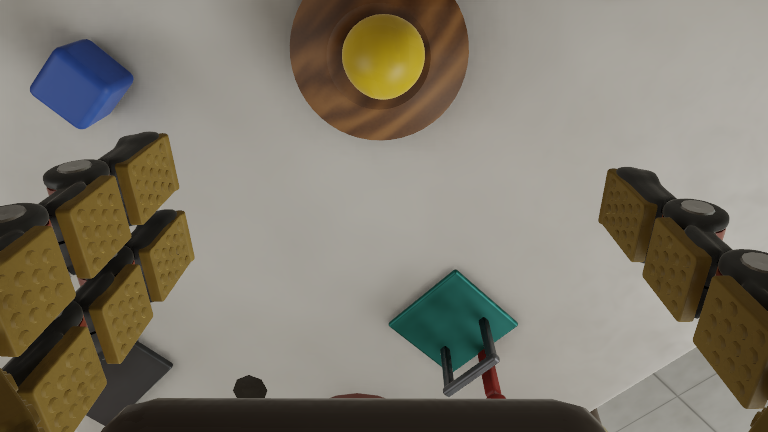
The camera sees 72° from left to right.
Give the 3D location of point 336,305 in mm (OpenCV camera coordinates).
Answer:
(-45, 86, 509)

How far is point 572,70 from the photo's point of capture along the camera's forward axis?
0.40 m

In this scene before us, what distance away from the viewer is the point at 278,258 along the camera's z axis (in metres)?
0.49

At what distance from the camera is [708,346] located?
11.2 centimetres

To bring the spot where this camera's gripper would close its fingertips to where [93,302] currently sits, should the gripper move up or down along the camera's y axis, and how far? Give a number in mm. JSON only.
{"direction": "down", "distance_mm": 27}

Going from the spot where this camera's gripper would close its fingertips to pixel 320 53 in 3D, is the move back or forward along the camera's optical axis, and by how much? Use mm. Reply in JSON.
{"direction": "forward", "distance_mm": 179}

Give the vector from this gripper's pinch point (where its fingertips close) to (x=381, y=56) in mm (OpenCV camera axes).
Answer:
(-3, -83, 130)

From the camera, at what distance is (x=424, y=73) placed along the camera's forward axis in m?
0.35

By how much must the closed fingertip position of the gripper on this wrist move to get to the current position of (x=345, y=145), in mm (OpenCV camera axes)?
(-33, -51, 265)

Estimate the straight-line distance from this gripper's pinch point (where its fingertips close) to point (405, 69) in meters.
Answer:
0.16

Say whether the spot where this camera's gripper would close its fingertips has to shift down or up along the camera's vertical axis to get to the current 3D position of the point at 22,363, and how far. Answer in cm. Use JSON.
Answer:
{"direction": "down", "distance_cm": 3.7}

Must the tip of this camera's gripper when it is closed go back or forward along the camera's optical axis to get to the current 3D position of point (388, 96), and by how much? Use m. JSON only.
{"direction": "forward", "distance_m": 0.152}

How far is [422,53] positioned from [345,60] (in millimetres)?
46

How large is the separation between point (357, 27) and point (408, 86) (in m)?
0.04

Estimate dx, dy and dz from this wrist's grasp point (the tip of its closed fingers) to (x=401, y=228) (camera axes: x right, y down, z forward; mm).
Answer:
(14, 18, 300)

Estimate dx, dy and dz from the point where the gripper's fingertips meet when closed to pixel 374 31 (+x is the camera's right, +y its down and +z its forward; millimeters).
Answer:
(-7, -98, 132)

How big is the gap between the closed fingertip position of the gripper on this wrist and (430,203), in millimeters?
290

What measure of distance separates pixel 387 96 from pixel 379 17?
4.5 cm

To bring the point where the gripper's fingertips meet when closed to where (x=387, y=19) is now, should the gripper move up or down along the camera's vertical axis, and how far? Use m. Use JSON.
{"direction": "up", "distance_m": 0.106}

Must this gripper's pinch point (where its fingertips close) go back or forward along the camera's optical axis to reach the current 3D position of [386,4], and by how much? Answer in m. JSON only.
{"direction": "forward", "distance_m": 0.163}
